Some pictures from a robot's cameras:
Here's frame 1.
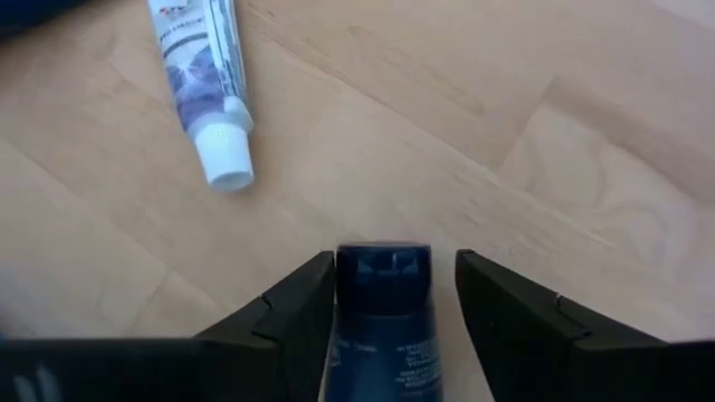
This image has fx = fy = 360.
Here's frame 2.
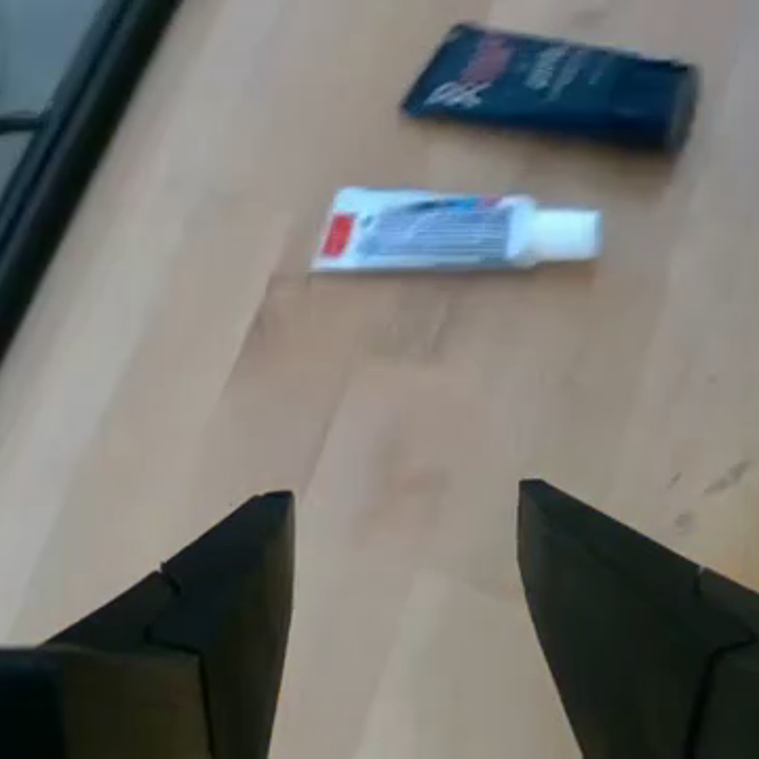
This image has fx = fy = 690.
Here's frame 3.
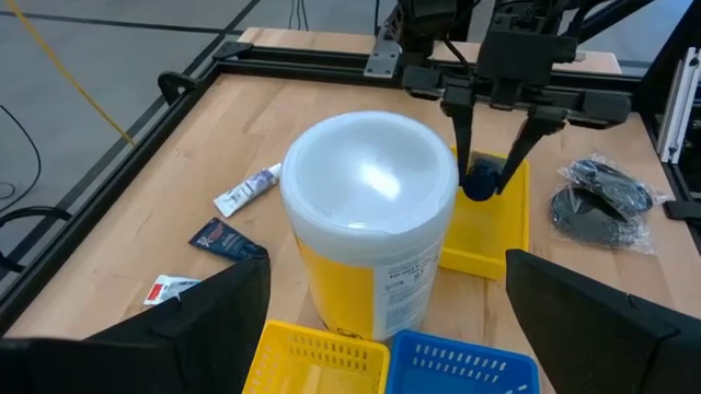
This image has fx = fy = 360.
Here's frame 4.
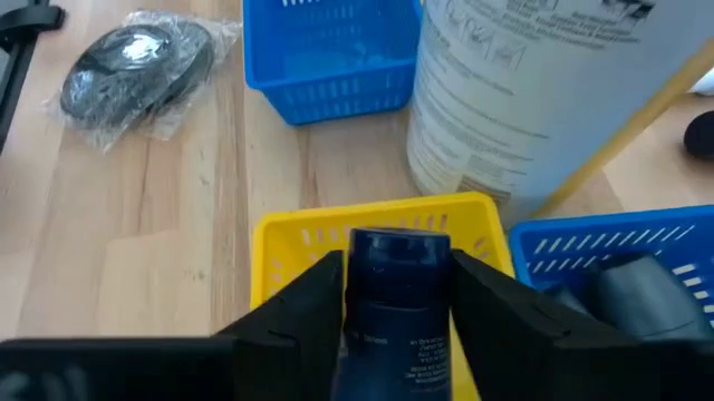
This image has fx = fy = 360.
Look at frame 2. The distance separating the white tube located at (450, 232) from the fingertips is 148 mm.
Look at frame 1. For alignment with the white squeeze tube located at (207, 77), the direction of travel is left.
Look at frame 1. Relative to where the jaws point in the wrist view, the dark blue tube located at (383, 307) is 5 mm down.
